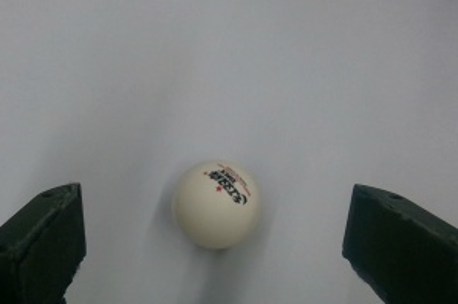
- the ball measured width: 38 mm.
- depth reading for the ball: 141 mm.
